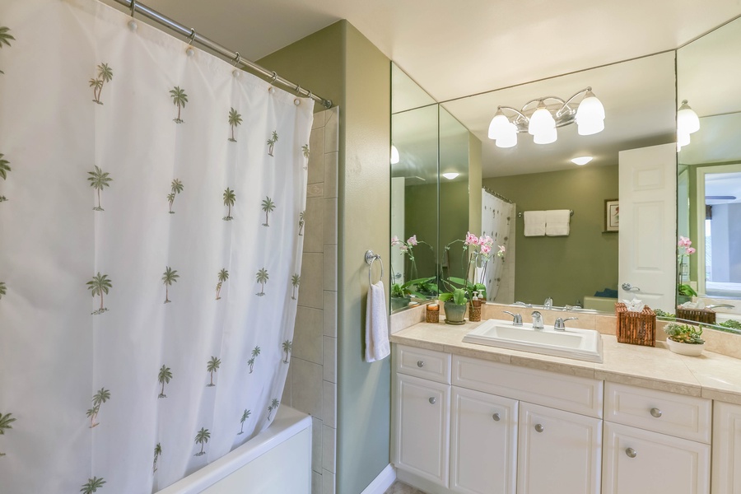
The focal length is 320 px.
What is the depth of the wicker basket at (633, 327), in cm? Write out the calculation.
Opposite edges: (644, 305), (644, 346)
True span ~ 20.9 cm
Span in the image = 346 - 305 = 41 px
Depth = focal length * true span / span in the image = 320 * 20.9 / 41 = 163.1 cm
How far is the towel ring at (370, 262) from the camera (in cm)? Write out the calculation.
Opposite edges: (365, 251), (372, 283)
True span ~ 16.7 cm
Span in the image = sqrt((372 - 365)**2 + (283 - 251)**2) = 33 px
Depth = focal length * true span / span in the image = 320 * 16.7 / 33 = 161.9 cm
